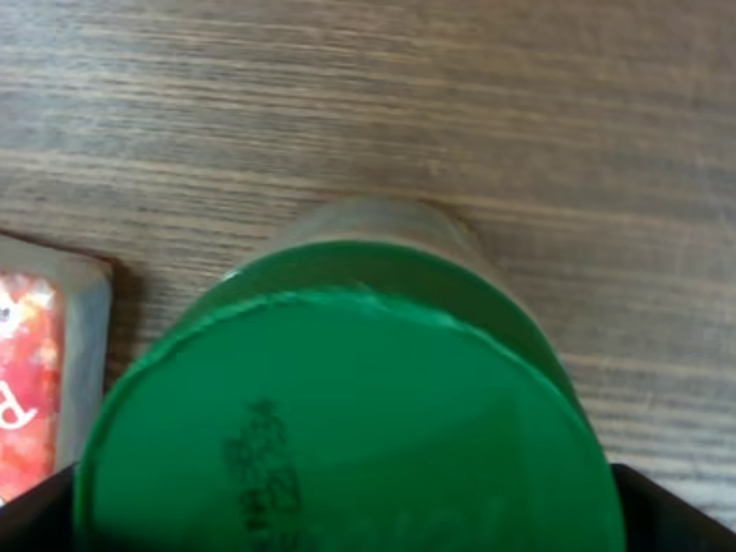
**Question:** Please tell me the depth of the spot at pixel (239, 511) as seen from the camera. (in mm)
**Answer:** 71 mm.

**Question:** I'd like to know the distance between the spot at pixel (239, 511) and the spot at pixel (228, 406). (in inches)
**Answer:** 0.5 in.

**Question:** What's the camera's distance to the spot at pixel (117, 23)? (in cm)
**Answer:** 13.9 cm.

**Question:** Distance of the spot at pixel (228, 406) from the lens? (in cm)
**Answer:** 6.7 cm.

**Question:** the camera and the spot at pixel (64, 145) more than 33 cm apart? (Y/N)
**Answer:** N.

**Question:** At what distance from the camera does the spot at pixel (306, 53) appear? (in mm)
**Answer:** 138 mm.

